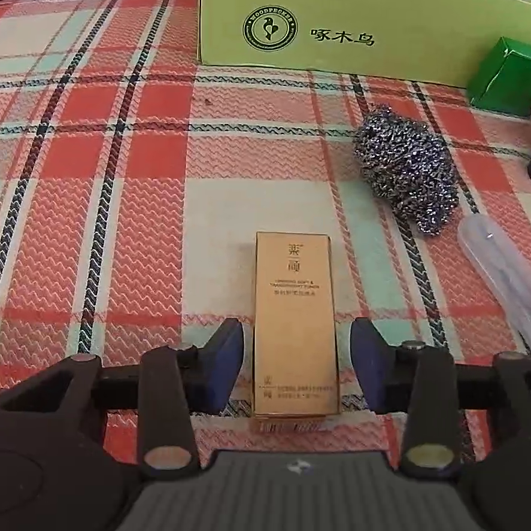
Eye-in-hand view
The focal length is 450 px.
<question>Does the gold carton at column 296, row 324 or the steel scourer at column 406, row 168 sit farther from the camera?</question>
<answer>The steel scourer is the more distant one.</answer>
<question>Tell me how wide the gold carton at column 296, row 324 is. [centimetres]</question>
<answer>Roughly 2.9cm.</answer>
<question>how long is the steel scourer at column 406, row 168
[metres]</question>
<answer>Estimated 0.066m.</answer>
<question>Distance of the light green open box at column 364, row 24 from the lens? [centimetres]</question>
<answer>28.1cm, roughly.</answer>
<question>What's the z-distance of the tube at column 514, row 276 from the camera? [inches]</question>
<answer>8.7in or so.</answer>
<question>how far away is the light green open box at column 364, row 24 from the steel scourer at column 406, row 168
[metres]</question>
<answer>Best guess: 0.125m.</answer>
